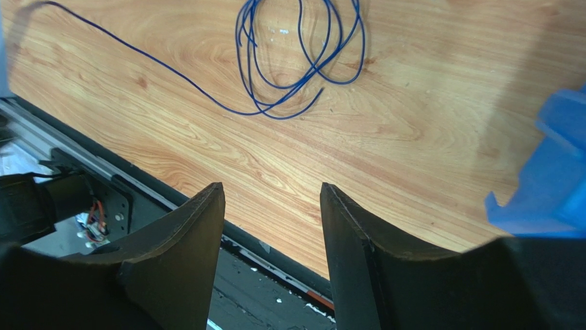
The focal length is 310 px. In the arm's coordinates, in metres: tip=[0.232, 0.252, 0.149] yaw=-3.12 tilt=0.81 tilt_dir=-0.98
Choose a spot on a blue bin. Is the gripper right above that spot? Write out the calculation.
Blue bin: at (544, 212)
Where the gripper would land: (352, 142)
Error right in the image ≈ 0.108 m
Error up in the image ≈ -0.002 m
Image right, in the arm's axes = (cos(yaw), sin(yaw)) = (cos(-3.12), sin(-3.12)) = (-1.000, -0.022)
Image up, in the arm's axes = (-sin(yaw), cos(yaw)) = (0.022, -1.000)
Move = error right · image right + error up · image up = 0.108 · (-1.000, -0.022) + (-0.002) · (0.022, -1.000) = (-0.108, 0.000) m
Goal = tip + move = (0.232, 0.252) + (-0.108, 0.000) = (0.124, 0.252) m
Length of the move = √((-0.108)² + 0.000²) = 0.108 m
Lined up (within 0.02 m)? 0.108 ≥ 0.02, so no
